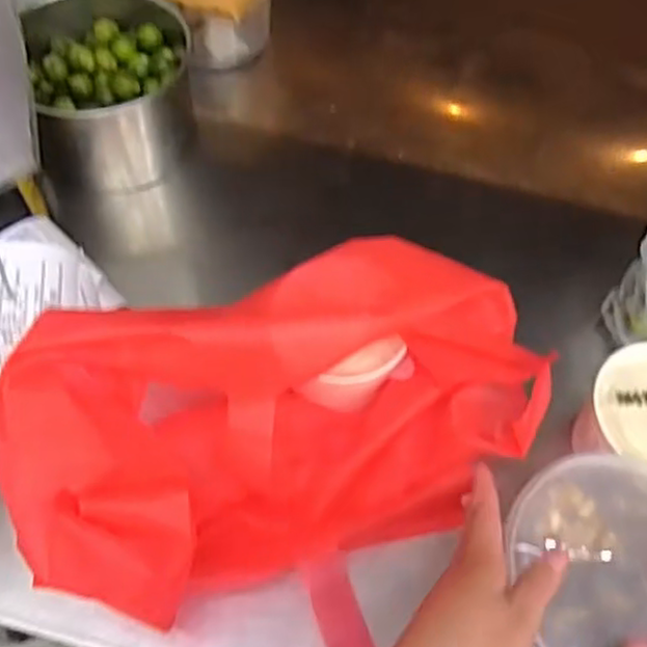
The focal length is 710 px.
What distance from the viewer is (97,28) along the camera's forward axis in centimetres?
68.9

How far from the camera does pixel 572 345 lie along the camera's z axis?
67.9cm

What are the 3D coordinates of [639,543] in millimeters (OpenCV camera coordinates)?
(211, 146, 472)

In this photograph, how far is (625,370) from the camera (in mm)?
523

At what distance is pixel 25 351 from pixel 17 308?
13.9 centimetres

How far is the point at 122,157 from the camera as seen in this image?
0.698 meters

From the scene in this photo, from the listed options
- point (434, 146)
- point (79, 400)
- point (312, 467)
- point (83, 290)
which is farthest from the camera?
point (434, 146)

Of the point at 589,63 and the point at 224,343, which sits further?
the point at 589,63

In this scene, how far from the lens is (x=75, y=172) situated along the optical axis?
694 mm

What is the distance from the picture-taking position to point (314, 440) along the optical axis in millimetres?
564

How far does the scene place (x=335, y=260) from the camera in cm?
55.8

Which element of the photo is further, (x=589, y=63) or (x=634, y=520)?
(x=589, y=63)

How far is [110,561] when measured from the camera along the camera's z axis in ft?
1.367

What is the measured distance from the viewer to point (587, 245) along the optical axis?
65.2 centimetres

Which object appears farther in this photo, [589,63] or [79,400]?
[589,63]

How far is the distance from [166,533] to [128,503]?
0.099 feet

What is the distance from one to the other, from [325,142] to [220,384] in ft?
1.168

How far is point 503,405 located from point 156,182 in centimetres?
43.1

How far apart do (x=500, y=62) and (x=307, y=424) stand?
52.0 centimetres

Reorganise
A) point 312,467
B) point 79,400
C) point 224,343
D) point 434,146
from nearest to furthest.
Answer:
point 79,400, point 224,343, point 312,467, point 434,146

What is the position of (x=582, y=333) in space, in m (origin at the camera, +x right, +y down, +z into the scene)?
(0.248, 0.010, 0.669)

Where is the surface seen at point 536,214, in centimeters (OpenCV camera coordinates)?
(20.9, -10.7, 67.9)

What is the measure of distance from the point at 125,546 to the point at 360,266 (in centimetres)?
25.7
